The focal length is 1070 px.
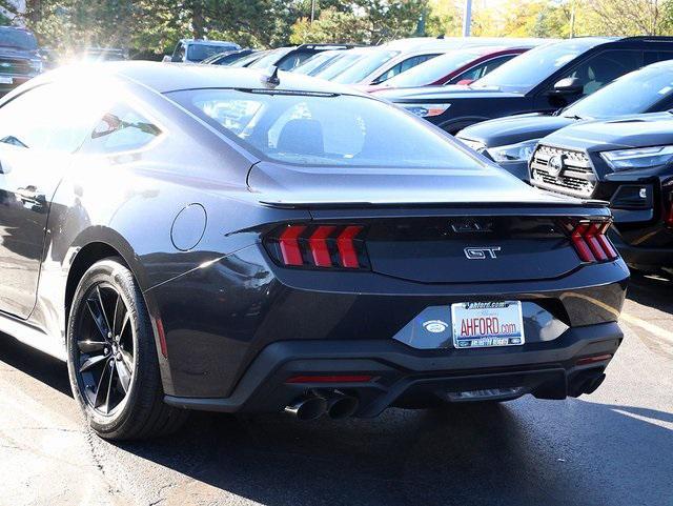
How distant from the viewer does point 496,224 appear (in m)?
3.83

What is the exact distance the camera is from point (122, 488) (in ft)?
12.4

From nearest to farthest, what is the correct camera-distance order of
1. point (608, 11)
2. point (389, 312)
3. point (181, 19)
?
point (389, 312) → point (608, 11) → point (181, 19)

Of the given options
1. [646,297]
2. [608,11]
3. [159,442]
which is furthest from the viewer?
[608,11]

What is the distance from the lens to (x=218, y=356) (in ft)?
12.0

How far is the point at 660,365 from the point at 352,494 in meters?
2.69

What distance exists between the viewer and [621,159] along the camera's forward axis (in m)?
7.40

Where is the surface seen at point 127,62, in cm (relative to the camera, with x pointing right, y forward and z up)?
(-98, 506, 90)

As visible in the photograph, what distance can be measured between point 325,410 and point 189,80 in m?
1.75

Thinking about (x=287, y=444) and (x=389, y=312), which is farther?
(x=287, y=444)

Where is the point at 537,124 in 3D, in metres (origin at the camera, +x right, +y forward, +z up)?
(1.79, 9.53, 1.14)

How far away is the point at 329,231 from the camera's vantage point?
3.59 metres

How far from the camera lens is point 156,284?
3.83 m

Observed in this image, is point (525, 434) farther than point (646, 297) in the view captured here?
No

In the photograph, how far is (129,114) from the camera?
15.0ft

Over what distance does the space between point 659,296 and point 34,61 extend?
21153 millimetres

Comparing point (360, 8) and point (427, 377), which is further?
point (360, 8)

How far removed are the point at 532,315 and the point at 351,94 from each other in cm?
175

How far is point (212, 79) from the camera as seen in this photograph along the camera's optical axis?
15.7ft

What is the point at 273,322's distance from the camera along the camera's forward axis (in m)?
3.54

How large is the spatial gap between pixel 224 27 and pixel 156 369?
55275 millimetres

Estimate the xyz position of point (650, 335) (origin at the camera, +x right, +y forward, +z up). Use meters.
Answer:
(1.92, 6.56, -0.50)

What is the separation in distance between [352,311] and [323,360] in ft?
0.62
